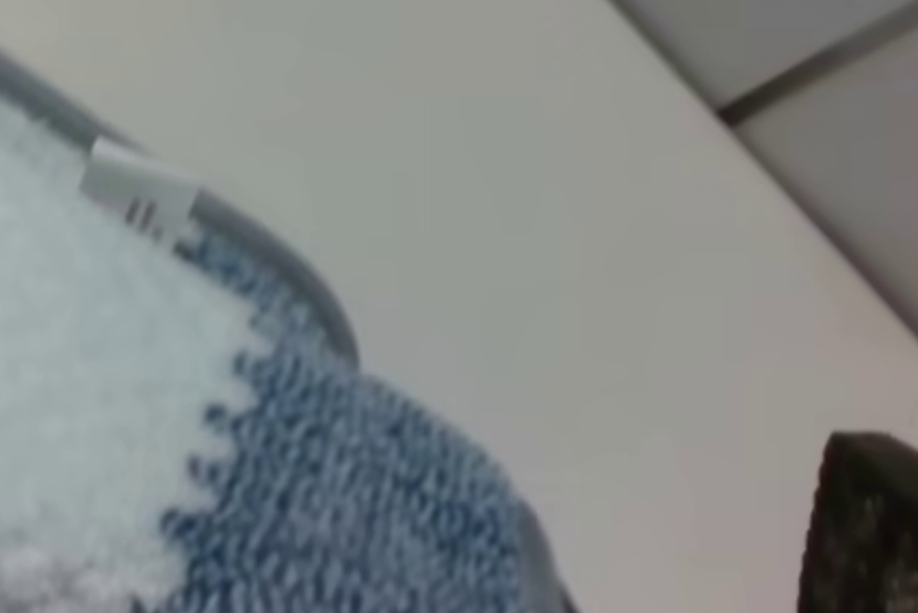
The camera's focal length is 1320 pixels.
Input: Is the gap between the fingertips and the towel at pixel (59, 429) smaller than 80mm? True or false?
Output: True.
